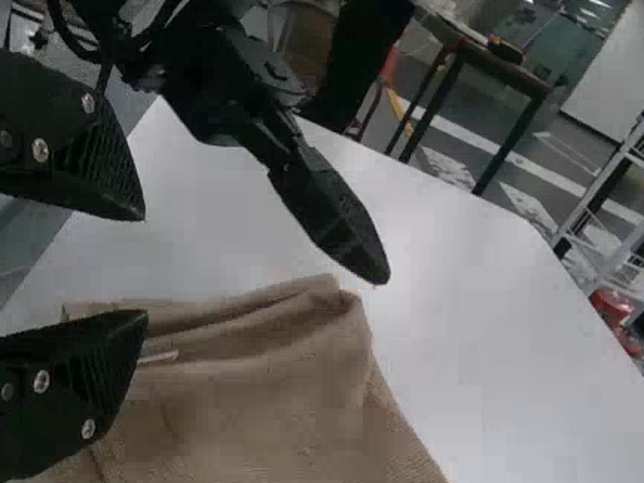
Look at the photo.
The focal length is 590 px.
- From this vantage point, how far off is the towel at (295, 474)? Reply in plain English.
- Relative to the camera, the towel at (295, 474) sits at a depth of 28.9 centimeters.
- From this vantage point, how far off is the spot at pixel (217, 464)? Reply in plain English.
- Relative to the camera, the spot at pixel (217, 464) sits at a depth of 27.9 centimeters.
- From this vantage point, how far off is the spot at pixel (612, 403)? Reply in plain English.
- Relative to the camera, the spot at pixel (612, 403) sits at a depth of 55.0 centimeters.
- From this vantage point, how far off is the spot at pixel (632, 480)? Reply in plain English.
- Relative to the camera, the spot at pixel (632, 480) sits at a depth of 45.3 centimeters.
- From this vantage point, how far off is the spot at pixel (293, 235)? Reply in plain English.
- Relative to the camera, the spot at pixel (293, 235) sits at a depth of 55.4 centimeters.
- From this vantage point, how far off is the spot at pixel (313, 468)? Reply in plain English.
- Relative to the camera, the spot at pixel (313, 468) sits at a depth of 29.5 centimeters.
